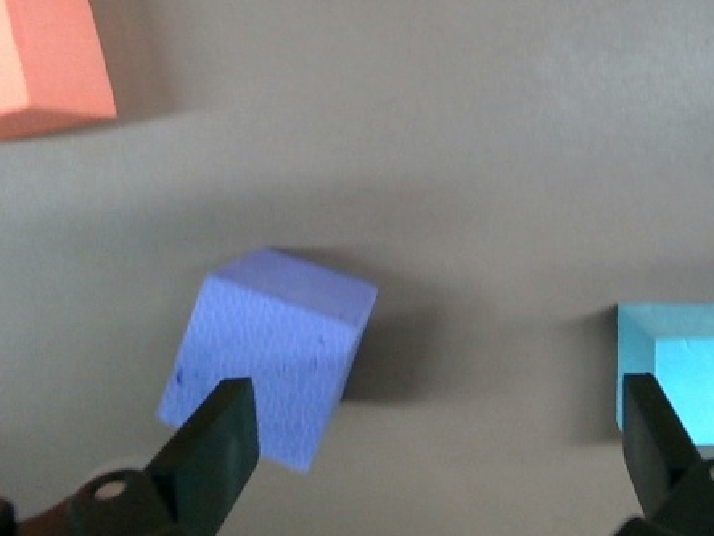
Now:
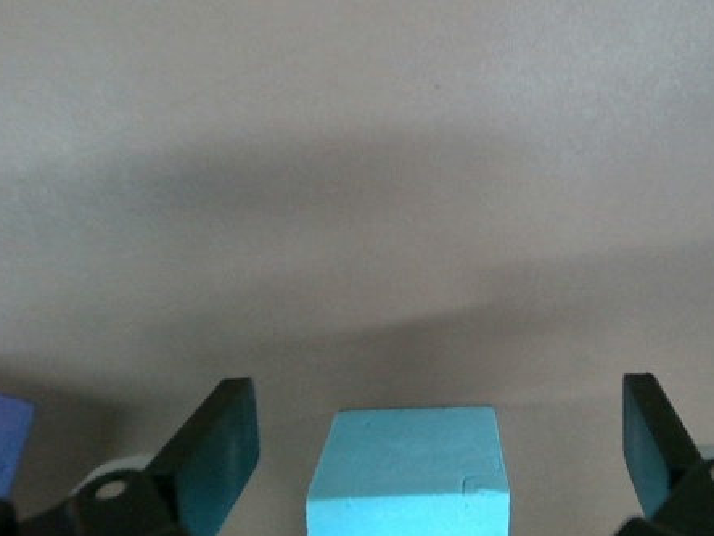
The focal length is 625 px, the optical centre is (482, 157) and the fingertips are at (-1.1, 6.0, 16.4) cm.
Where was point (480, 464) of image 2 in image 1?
out of view
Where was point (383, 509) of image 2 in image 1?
out of view
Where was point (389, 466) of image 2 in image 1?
[697, 327]
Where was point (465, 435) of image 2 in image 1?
out of view
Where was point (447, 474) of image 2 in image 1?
out of view
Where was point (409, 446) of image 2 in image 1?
[701, 319]
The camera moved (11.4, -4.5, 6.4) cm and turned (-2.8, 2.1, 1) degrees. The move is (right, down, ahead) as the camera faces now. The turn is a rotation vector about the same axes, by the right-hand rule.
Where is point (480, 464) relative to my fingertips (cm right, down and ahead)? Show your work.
In image 1: out of view, so can't triangulate
Estimated depth: about 20.7 cm
Right of the camera = (x - centre x) * depth / focal length = (480 - 482) * 20.7 / 625 = -0.1 cm
Down from the camera = (y - centre y) * depth / focal length = (464 - 157) * 20.7 / 625 = 10.2 cm
Offset = (right, down, depth) - fingertips = (-0.1, 10.2, 20.7) - (-1.1, 6.0, 16.4) = (1.0, 4.2, 4.3) cm
Is that point where the fingertips would close? no
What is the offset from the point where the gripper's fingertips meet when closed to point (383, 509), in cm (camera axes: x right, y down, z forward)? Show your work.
In image 1: out of view, so can't triangulate
Estimated depth: about 18.8 cm
Right of the camera = (x - centre x) * depth / focal length = (383 - 482) * 18.8 / 625 = -3.0 cm
Down from the camera = (y - centre y) * depth / focal length = (509 - 157) * 18.8 / 625 = 10.6 cm
Offset = (right, down, depth) - fingertips = (-3.0, 10.6, 18.8) - (-1.1, 6.0, 16.4) = (-1.9, 4.6, 2.4) cm
Is that point where the fingertips would close? no
